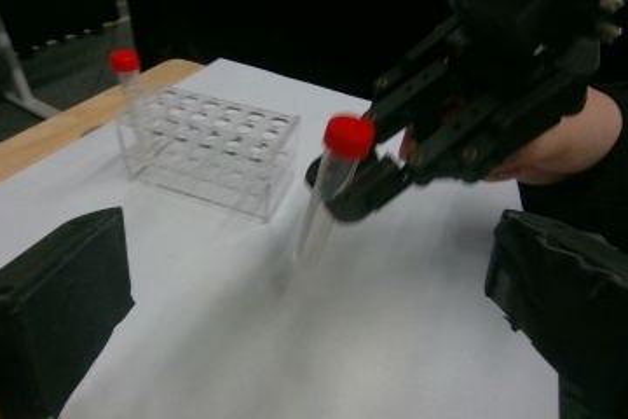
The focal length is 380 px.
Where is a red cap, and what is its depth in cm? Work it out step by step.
Position in the image: (349, 130)
Opposite edges: (327, 131), (370, 141)
Apparent span = √((370 − 327)² + (141 − 131)²) = 44 px
Physical span ≈ 1.9 cm
Distance = focal length × physical span ÷ apparent span = 380 × 1.9 ÷ 44 = 16.4 cm
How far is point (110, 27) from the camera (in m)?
2.378
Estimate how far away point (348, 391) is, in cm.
24.8
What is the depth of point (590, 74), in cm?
15.8
